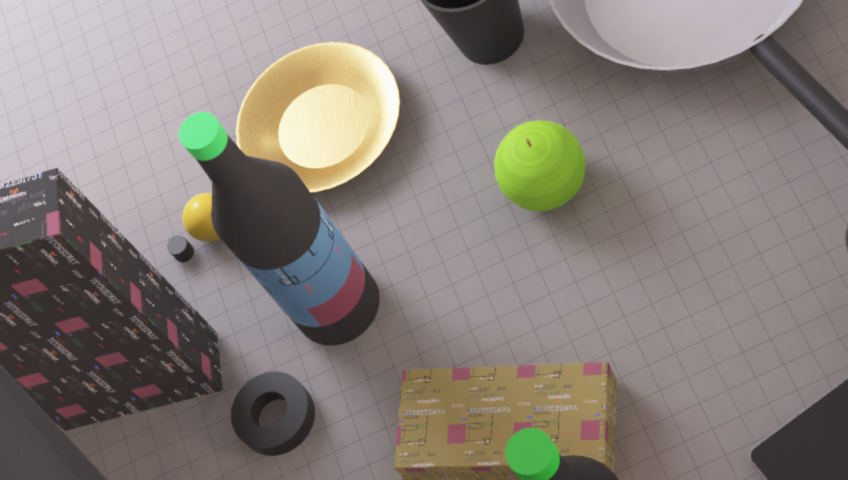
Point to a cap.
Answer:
(180, 248)

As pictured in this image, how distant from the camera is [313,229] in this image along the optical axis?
4.494ft

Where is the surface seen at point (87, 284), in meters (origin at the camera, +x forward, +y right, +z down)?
(1.325, -0.249, 0.033)

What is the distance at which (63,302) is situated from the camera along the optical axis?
1343 millimetres

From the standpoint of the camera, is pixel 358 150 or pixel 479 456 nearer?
pixel 479 456

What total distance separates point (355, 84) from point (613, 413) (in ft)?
1.332

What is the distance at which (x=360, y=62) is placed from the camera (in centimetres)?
160.4

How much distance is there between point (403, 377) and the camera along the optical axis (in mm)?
1428

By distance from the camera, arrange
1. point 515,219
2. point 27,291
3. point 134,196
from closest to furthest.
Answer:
1. point 27,291
2. point 515,219
3. point 134,196

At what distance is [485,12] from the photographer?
1.499 m

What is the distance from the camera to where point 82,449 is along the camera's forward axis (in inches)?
60.18

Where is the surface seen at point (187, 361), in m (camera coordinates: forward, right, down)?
(1.457, -0.192, 0.099)

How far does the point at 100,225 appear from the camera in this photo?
1337mm

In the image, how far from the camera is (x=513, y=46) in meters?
1.572

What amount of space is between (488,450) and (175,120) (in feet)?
1.568

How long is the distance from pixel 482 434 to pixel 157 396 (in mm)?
295

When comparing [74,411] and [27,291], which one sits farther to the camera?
[74,411]

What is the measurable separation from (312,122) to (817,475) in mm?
555

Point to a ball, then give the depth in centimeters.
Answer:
(200, 218), 155.0 centimeters
